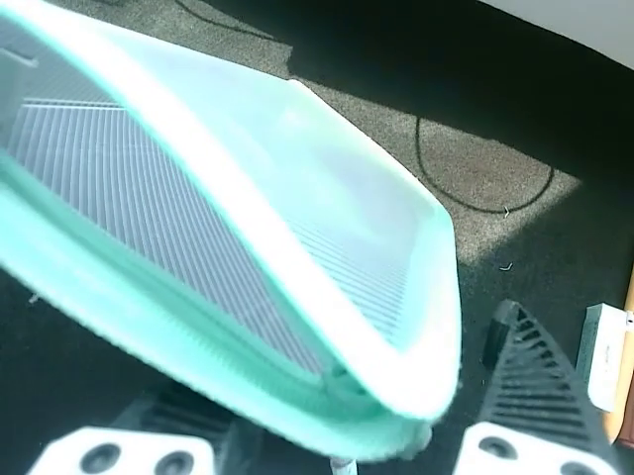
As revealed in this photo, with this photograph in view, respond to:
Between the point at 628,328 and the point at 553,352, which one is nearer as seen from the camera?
the point at 553,352

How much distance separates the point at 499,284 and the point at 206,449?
257 mm

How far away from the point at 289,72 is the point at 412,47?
4.00 inches

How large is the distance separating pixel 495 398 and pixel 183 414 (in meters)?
0.060

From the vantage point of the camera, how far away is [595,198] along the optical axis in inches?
12.50

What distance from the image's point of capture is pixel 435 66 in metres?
0.356

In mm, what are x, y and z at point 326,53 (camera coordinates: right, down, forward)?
(12, -141, 358)

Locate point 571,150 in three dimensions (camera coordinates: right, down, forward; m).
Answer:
(0.190, -0.059, 0.331)

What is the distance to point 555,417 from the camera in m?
0.078

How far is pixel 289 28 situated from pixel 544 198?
0.771 ft

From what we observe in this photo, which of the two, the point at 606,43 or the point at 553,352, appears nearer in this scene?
the point at 553,352

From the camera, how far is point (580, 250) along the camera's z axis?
30.3cm

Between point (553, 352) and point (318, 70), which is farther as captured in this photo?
point (318, 70)

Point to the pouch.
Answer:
[249, 228]

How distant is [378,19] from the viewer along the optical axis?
1.219ft

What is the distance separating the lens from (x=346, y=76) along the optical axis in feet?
1.150

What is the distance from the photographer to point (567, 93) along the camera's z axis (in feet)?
1.141

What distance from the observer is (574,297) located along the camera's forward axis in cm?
29.1
